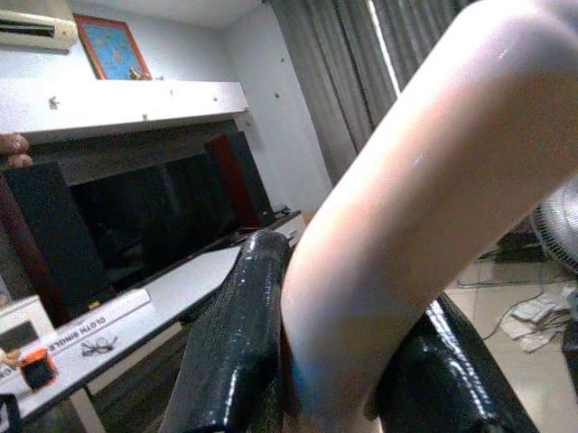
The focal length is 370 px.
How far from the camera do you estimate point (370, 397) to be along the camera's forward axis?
0.217ft

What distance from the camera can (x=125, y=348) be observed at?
3.270 ft

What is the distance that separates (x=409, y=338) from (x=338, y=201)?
0.086ft

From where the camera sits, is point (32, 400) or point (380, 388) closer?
point (380, 388)

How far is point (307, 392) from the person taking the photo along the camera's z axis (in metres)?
0.064

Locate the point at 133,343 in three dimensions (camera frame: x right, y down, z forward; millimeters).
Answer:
(-429, 359, 1012)

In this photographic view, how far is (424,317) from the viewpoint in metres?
0.064

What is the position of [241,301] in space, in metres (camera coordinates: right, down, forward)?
(-0.008, 0.015, 0.064)

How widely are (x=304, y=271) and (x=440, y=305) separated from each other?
26mm

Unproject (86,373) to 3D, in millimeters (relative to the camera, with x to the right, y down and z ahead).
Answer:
(-517, 408, 937)

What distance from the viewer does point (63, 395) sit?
0.868 metres

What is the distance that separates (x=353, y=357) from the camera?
0.060 m

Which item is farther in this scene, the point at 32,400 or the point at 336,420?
the point at 32,400

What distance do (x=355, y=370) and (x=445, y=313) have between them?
1.9 cm

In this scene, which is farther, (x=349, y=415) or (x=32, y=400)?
(x=32, y=400)

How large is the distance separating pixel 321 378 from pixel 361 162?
37 mm

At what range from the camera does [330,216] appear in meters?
0.061

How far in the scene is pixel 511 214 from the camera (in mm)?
61

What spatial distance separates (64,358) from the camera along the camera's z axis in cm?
108.7

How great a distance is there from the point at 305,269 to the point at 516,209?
0.037 meters

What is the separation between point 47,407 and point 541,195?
1082 millimetres
